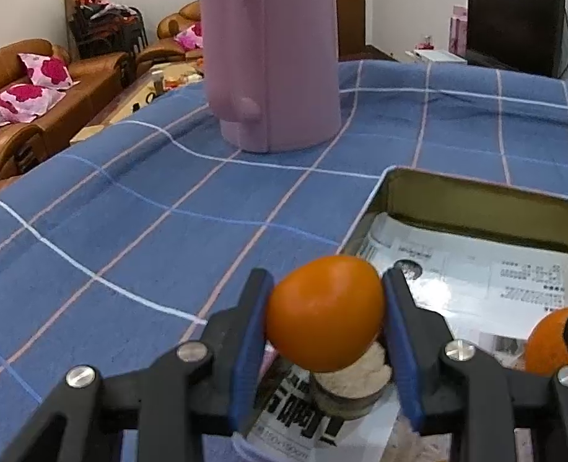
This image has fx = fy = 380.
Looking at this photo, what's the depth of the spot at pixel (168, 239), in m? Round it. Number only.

0.27

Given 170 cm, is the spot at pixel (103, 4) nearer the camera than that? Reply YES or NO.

NO

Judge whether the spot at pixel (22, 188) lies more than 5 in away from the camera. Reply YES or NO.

YES

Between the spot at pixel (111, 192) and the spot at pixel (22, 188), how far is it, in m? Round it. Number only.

0.09

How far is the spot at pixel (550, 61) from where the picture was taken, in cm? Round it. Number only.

121

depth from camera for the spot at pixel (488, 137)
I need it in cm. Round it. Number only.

36

